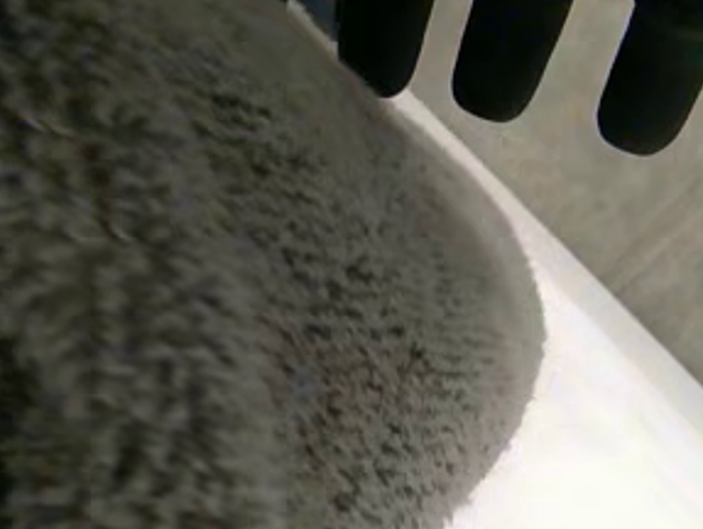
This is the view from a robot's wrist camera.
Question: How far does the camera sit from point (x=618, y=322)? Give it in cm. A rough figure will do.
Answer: 60cm

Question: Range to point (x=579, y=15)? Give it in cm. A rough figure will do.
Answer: 72cm

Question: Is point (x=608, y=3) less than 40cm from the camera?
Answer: no

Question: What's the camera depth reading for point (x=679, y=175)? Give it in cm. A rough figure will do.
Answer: 68cm

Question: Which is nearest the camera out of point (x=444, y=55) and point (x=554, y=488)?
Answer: point (x=554, y=488)

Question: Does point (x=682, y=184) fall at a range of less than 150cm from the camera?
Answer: yes

